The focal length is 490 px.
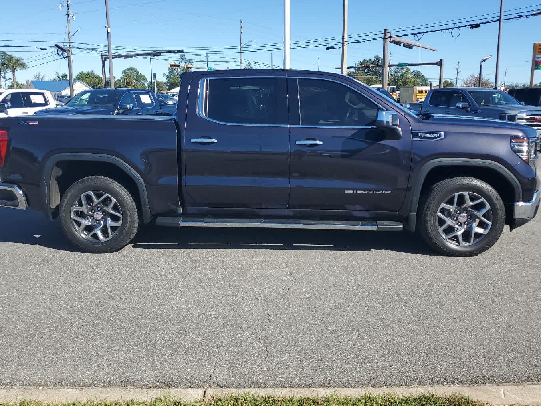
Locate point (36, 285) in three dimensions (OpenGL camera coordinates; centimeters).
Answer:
(-219, -77, -460)

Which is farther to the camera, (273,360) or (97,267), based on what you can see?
(97,267)

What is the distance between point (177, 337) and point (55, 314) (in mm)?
1124

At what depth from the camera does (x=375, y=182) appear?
17.1 ft

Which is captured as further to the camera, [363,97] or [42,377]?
[363,97]

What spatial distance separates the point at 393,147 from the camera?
5.14 metres

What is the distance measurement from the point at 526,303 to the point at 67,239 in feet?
16.4

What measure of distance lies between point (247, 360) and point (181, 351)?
0.48 metres

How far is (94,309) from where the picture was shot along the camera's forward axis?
161 inches

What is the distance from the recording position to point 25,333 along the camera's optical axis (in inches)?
145

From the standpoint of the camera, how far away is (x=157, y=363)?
3.28m

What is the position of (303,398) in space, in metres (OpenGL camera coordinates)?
(0.19, -1.11, -2.84)

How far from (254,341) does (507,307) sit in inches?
85.6

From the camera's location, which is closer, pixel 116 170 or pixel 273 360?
pixel 273 360

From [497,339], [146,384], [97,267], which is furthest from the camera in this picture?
[97,267]

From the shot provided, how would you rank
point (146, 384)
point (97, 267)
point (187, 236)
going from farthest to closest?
point (187, 236), point (97, 267), point (146, 384)

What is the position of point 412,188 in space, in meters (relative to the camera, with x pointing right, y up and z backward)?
(1.50, 0.15, -5.22)

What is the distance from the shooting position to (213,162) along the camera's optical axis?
5.22 meters

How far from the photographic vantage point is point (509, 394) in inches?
116

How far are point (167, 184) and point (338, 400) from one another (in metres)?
3.17

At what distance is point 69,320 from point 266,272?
1880 mm

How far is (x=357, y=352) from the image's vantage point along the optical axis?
11.3 ft

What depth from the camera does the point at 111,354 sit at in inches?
133
